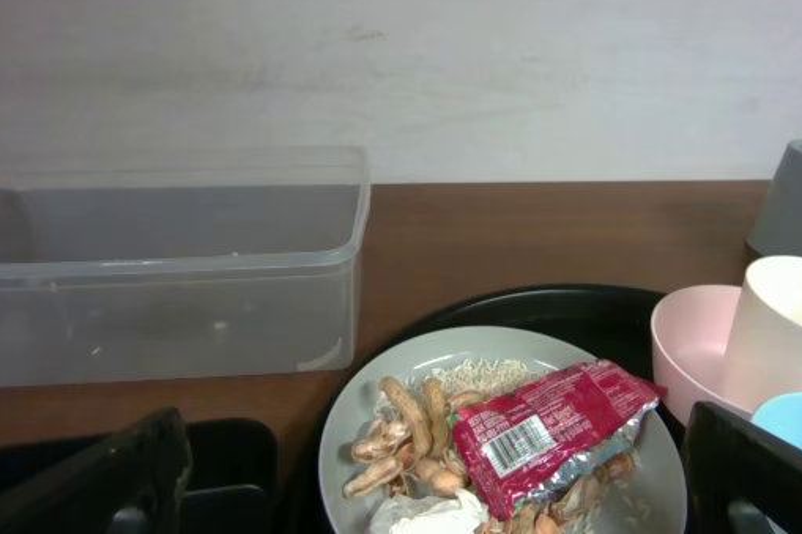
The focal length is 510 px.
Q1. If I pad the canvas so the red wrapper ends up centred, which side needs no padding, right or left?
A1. Left

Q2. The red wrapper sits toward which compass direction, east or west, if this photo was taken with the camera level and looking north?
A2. East

